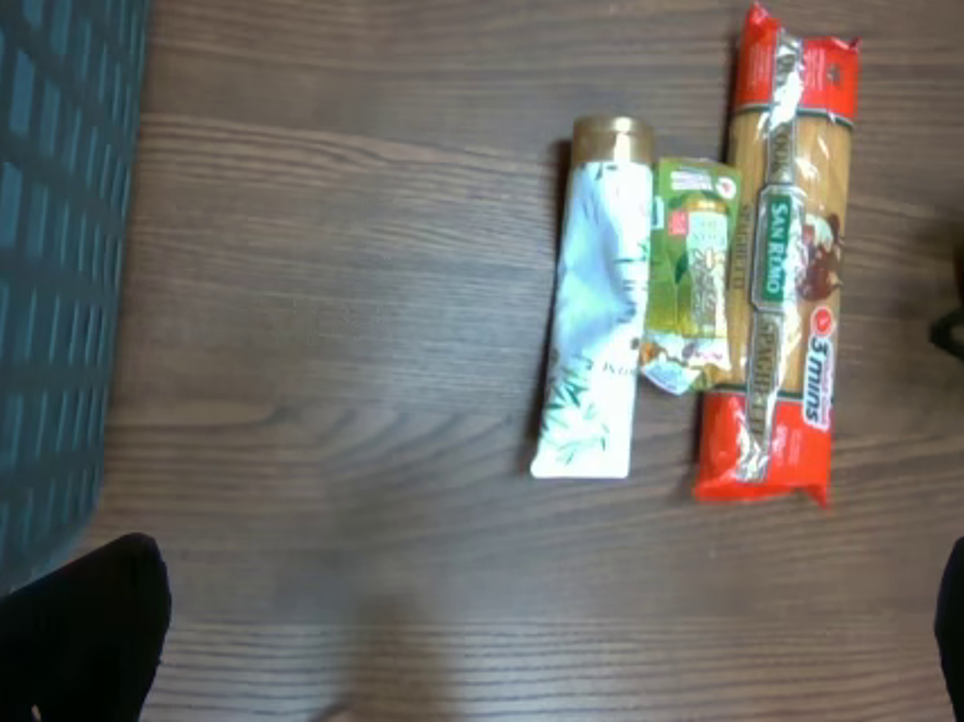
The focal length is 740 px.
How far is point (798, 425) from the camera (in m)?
0.44
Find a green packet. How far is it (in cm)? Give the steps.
Location: (685, 359)
Opposite edges: (683, 394), (695, 162)
Apparent size = sqrt((695 - 683)^2 + (394 - 162)^2) = 232 px
Actual size: about 13.8 cm
Distance from the camera = focal length * actual size / apparent size = 740 * 13.8 / 232 = 44.0 cm
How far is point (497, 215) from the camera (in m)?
0.45
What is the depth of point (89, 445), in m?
0.35
